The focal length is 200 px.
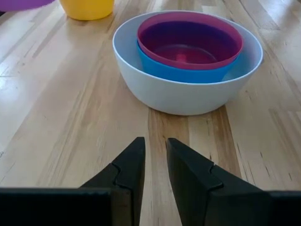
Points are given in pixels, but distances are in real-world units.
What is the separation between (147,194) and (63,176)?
0.076 metres

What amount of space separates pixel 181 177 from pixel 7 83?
275 mm

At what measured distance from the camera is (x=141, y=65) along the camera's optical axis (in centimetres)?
27.0

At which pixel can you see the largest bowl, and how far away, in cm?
[187, 88], 17.7 cm

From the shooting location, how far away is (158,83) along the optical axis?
0.180 m

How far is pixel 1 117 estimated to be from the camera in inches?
8.55

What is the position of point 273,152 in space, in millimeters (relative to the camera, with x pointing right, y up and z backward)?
(117, -38, -200)

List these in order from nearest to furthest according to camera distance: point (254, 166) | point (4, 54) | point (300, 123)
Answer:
point (254, 166), point (300, 123), point (4, 54)

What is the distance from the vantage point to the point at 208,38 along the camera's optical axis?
274 mm

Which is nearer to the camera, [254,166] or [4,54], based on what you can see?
[254,166]

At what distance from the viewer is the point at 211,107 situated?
209mm

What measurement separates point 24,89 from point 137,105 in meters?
0.148

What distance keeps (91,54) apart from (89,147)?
0.563ft

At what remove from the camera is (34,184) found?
0.168m

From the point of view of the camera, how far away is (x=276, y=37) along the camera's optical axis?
1.179 feet

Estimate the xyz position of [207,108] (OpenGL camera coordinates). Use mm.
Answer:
(57, 5, -209)

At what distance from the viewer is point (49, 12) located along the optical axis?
1.372 ft

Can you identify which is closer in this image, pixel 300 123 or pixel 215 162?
pixel 215 162
